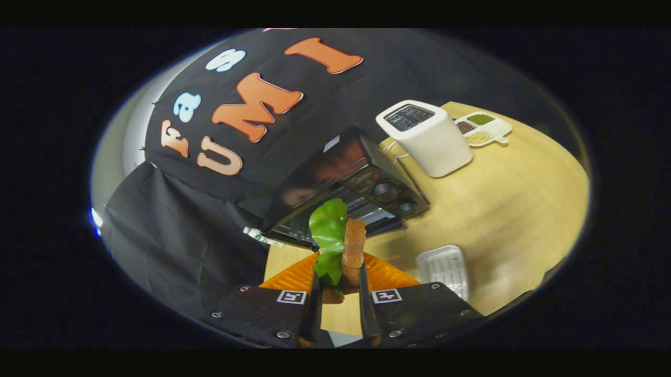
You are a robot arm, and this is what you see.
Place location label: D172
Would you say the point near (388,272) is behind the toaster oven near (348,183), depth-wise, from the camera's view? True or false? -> false
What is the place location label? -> The place location label is D172.
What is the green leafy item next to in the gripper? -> A brown, bread-like piece
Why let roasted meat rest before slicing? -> Resting helps the meat keep its juices when it is cut.
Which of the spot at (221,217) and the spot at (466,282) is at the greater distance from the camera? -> the spot at (221,217)
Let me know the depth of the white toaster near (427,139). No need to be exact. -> approximately 258 mm
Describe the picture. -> A gripper holds a green leafy item and a brown bread-like piece in front of a black oven, with a white appliance and dishes on a table and colorful letters on a dark backdrop.
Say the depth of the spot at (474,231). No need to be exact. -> approximately 213 mm
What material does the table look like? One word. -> Wood
